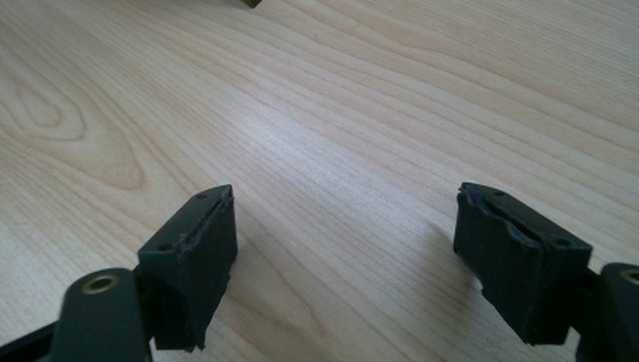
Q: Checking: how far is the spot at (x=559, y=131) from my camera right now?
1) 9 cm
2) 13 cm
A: 2
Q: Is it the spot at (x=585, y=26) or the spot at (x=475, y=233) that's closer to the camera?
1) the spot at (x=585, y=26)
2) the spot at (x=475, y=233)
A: 2
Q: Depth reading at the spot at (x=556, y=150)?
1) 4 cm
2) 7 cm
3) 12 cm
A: 3
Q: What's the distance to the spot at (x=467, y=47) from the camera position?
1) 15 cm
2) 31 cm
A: 1
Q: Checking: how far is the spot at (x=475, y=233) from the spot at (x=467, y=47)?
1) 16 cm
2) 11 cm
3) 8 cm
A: 2
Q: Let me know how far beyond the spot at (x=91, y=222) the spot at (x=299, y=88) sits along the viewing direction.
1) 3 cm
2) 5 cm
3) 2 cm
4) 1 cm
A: 1
